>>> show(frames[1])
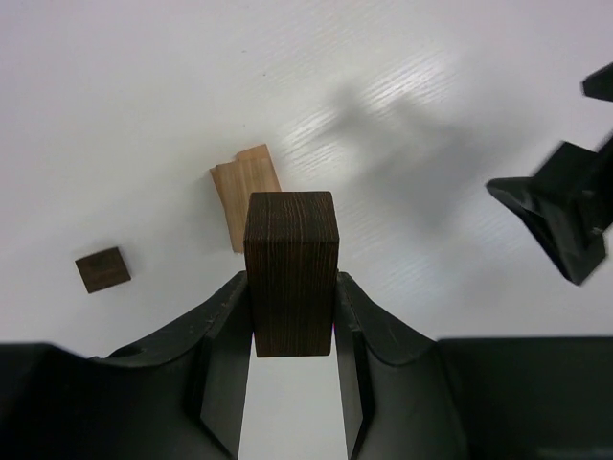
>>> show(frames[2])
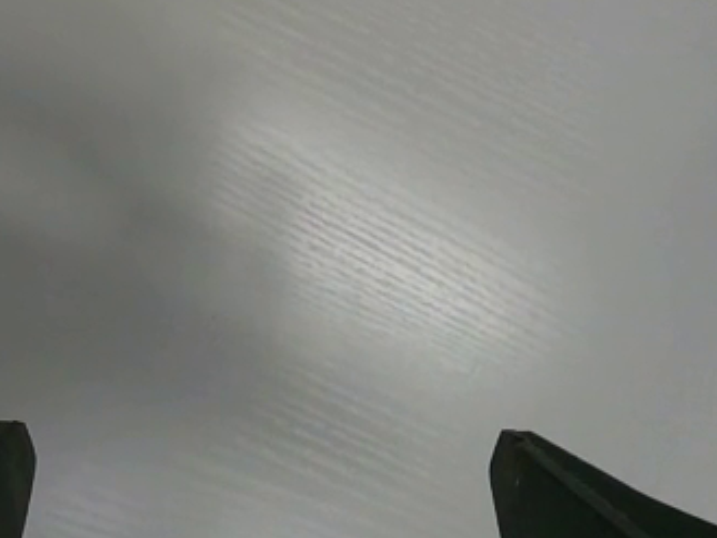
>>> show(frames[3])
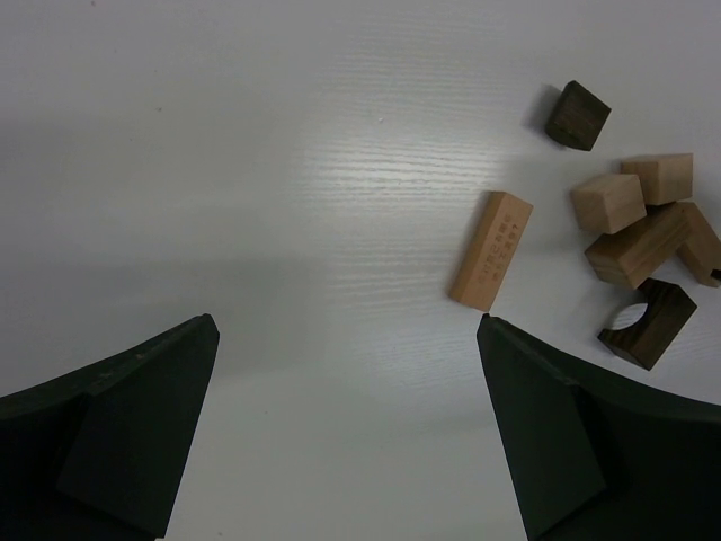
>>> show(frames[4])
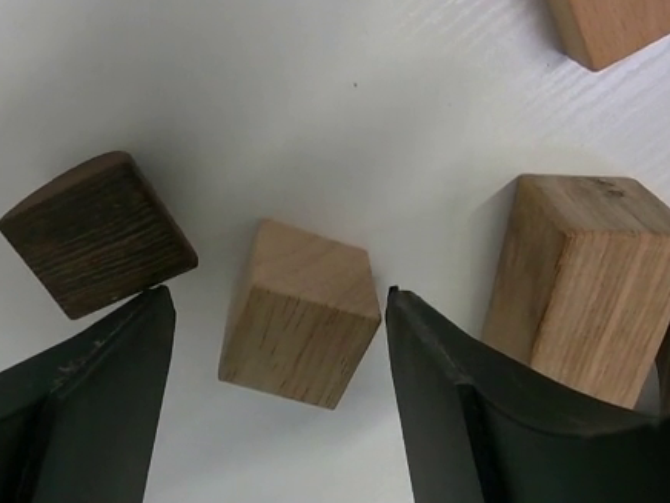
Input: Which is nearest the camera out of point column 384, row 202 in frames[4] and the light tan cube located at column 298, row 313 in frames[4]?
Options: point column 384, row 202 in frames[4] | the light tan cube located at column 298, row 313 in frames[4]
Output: the light tan cube located at column 298, row 313 in frames[4]
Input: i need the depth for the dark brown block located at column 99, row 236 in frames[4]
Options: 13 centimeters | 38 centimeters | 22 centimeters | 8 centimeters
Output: 13 centimeters
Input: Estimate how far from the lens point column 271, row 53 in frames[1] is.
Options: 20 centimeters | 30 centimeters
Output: 30 centimeters
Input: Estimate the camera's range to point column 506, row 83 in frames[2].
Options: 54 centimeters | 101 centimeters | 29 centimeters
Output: 29 centimeters
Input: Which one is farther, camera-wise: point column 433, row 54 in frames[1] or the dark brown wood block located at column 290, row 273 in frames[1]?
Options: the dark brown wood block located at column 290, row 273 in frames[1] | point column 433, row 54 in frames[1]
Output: point column 433, row 54 in frames[1]
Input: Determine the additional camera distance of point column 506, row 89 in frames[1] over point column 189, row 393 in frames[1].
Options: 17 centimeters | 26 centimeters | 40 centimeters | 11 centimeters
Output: 26 centimeters
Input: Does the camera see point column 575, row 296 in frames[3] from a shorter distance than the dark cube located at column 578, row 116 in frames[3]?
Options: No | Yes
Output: No
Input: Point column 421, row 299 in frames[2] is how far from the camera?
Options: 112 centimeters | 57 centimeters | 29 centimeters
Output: 29 centimeters
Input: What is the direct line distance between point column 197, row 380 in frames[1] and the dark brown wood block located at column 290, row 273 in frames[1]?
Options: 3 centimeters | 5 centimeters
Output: 5 centimeters
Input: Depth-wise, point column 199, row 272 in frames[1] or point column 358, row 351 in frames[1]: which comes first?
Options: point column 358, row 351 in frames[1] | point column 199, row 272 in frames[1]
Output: point column 358, row 351 in frames[1]
